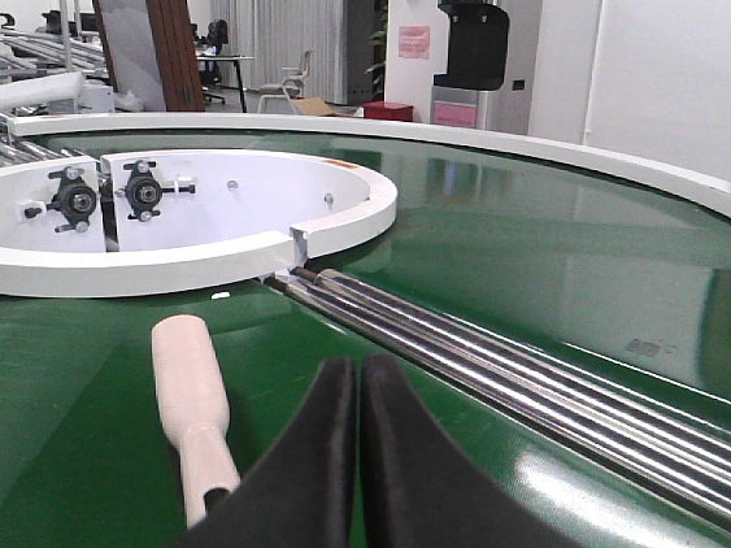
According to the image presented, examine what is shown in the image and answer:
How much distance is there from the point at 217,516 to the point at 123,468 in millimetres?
360

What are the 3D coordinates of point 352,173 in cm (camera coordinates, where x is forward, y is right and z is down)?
(101.8, -2.0, -16.1)

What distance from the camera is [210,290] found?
2.140 feet

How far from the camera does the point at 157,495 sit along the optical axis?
373mm

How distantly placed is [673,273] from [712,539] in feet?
1.44

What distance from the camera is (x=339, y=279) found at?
27.46 inches

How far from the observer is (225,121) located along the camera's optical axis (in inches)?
66.99

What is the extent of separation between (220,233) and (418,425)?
1102 mm

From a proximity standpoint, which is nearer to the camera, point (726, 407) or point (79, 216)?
point (726, 407)

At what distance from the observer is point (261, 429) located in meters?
0.44

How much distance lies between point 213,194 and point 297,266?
1.631ft

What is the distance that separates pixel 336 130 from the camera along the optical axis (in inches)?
64.72

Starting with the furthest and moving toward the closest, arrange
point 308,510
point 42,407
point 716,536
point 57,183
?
point 57,183, point 42,407, point 716,536, point 308,510

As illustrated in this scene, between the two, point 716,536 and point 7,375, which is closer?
point 716,536

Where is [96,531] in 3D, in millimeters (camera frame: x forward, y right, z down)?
(347, -142, 136)

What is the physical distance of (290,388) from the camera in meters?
0.49

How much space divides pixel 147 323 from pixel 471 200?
0.61 m

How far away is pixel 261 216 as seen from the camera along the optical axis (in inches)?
45.17

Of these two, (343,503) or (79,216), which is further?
(79,216)

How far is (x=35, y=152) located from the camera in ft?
4.21

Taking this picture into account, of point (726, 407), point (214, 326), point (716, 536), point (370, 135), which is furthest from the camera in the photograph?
point (370, 135)

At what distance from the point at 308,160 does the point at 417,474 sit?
105.8 cm

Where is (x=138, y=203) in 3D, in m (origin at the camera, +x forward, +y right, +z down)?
(1.095, -0.389, -0.122)
